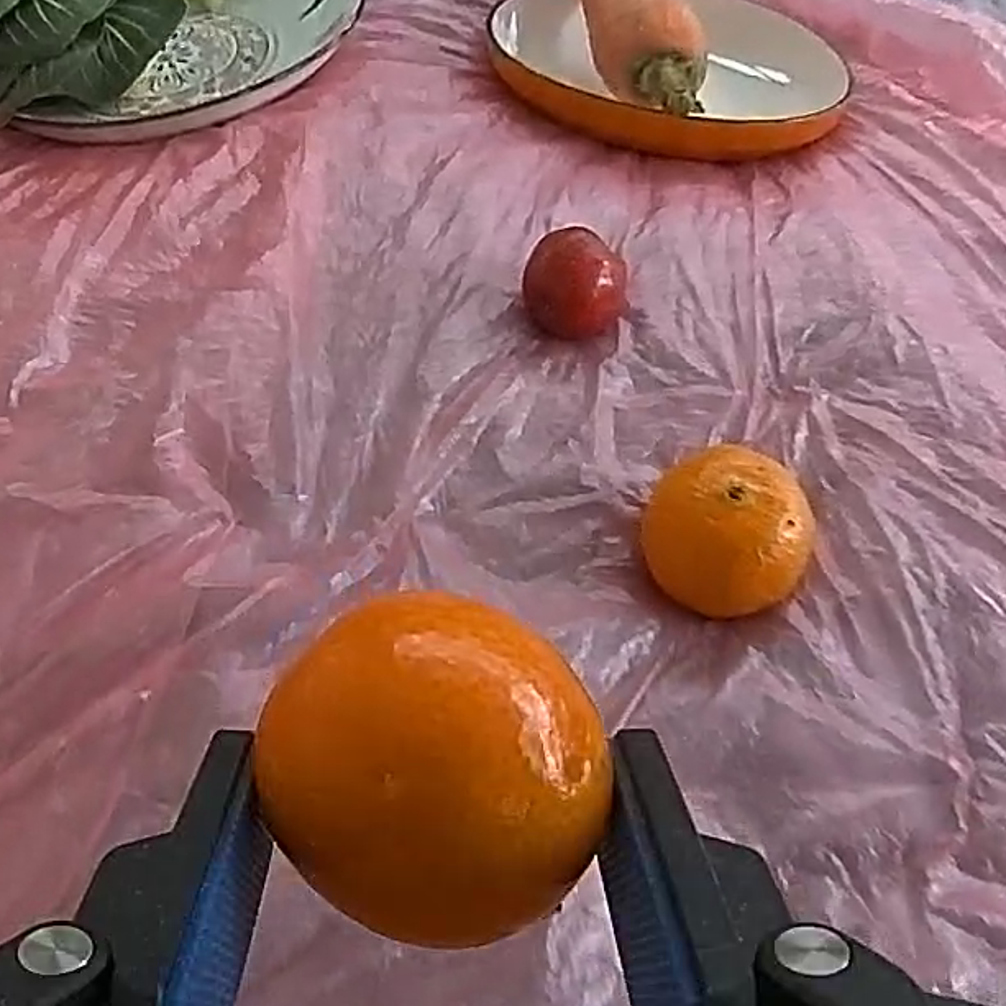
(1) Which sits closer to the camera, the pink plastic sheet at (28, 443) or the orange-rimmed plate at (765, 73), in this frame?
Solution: The pink plastic sheet.
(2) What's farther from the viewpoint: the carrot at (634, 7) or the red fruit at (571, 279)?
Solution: The carrot.
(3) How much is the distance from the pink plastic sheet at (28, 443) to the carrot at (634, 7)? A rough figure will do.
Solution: 30 cm.
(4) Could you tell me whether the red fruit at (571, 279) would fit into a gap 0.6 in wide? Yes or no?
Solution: No.
